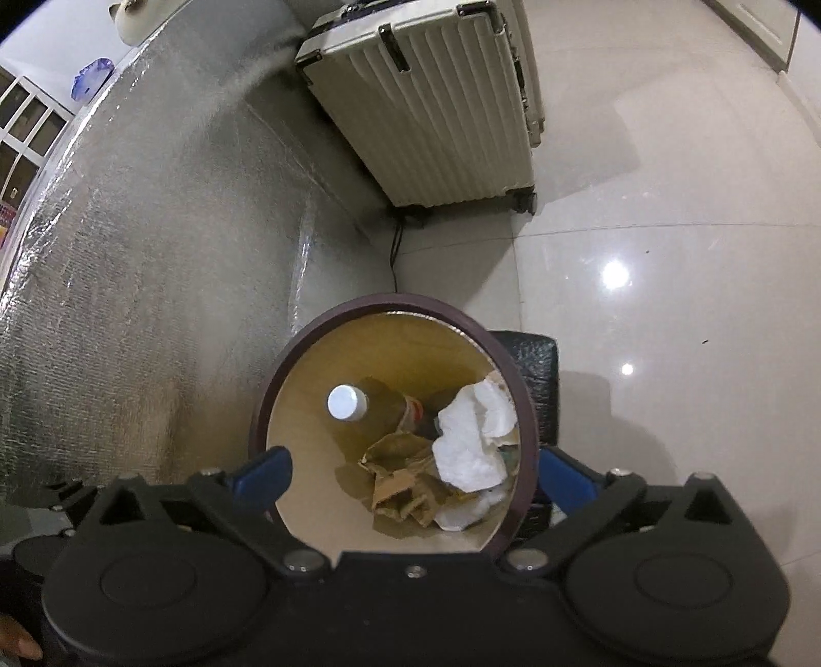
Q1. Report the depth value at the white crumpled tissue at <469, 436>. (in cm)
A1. The white crumpled tissue at <469, 436> is at a depth of 37.2 cm.

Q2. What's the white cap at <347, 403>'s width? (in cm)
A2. The white cap at <347, 403> has a width of 3.8 cm.

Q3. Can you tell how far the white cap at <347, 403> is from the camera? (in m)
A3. The distance between the lens and the white cap at <347, 403> is 0.331 m.

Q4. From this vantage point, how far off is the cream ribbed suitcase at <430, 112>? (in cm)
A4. Looking through the camera, the cream ribbed suitcase at <430, 112> is about 57.8 cm away.

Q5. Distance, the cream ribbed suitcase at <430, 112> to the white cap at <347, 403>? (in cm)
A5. The actual distance between the cream ribbed suitcase at <430, 112> and the white cap at <347, 403> is close to 54.0 cm.

